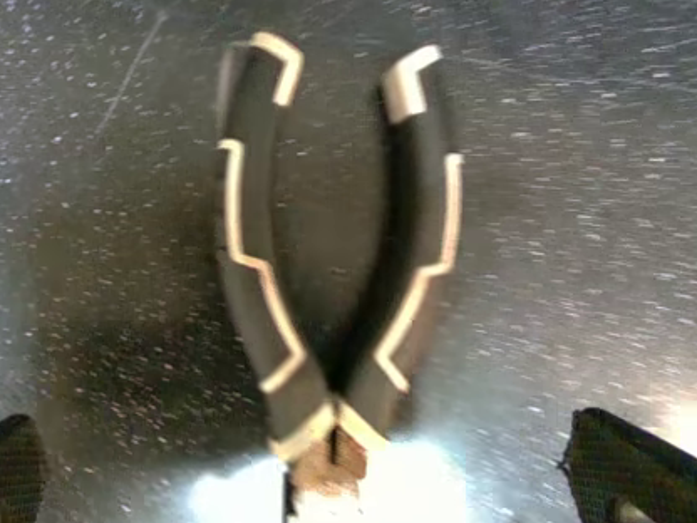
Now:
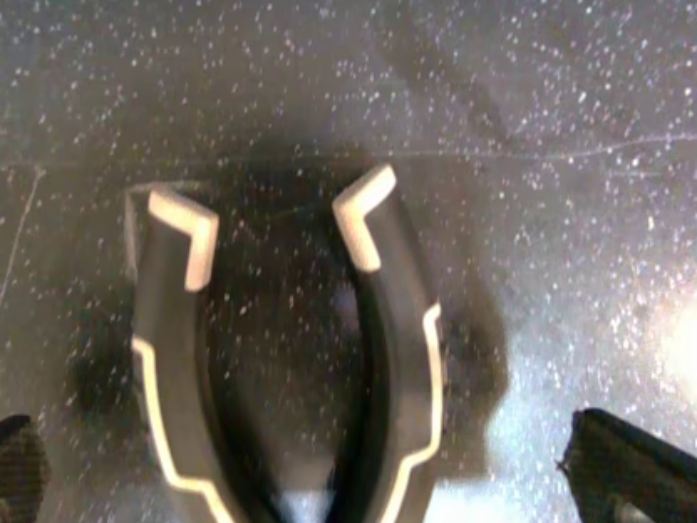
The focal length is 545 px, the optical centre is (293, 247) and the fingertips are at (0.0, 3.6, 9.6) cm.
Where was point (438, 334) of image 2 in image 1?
[456, 176]
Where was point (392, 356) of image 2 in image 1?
[419, 186]
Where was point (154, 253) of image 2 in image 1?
[254, 74]
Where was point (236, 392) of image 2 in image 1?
[285, 221]
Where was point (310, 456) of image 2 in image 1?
[338, 288]
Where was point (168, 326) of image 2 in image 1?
[256, 130]
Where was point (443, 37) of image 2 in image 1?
out of view
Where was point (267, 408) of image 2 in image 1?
[308, 239]
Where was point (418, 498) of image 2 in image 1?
[428, 307]
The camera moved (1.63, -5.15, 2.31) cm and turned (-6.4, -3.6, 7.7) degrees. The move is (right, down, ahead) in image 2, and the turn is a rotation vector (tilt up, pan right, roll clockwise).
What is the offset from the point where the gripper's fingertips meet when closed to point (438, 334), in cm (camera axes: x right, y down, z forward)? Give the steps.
Match in image 1: (456, 176)
Lens distortion: small
Corrected for the turn = (456, 176) rotated by (6.4, 3.6, -7.7) degrees = (483, 86)
Disparity in y = 86 - 334 = -248 px
Pixels from centre = 86 - 247 = -161 px
Depth = (focal length * move down - pixels from centre * move ahead) / disparity = (545 * (-5.15) - (-161) * 2.31) / (-248) = (-2806.75 - (-371.91)) / (-248) = -2434.84 / (-248) = 9.8 cm
Right of the camera = (x - centre x) * depth / focal length = (438 - 293) * 9.8 / 545 = 2.6 cm
Down from the camera = (y - centre y) * depth / focal length = (334 - 247) * 9.8 / 545 = 1.6 cm
From the fingertips = (right, down, depth) - fingertips = (2.6, 1.6, 9.8) - (0.0, 3.6, 9.6) = (2.6, -2.0, 0.2) cm
Between the fingers? maybe
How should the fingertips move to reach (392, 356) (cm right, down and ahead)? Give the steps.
Match in image 1: (419, 186)
Lens distortion: small
Corrected for the turn = (419, 186) rotated by (6.4, 3.6, -7.7) degrees = (445, 102)
Disparity in y = 102 - 356 = -254 px
Pixels from centre = 102 - 247 = -145 px
Depth = (focal length * move down - pixels from centre * move ahead) / disparity = (545 * (-5.15) - (-145) * 2.31) / (-254) = (-2806.75 - (-334.95)) / (-254) = -2471.8 / (-254) = 9.7 cm
Right of the camera = (x - centre x) * depth / focal length = (392 - 293) * 9.7 / 545 = 1.8 cm
Down from the camera = (y - centre y) * depth / focal length = (356 - 247) * 9.7 / 545 = 1.9 cm
From the fingertips = (right, down, depth) - fingertips = (1.8, 1.9, 9.7) - (0.0, 3.6, 9.6) = (1.8, -1.7, 0.1) cm
Between the fingers? maybe
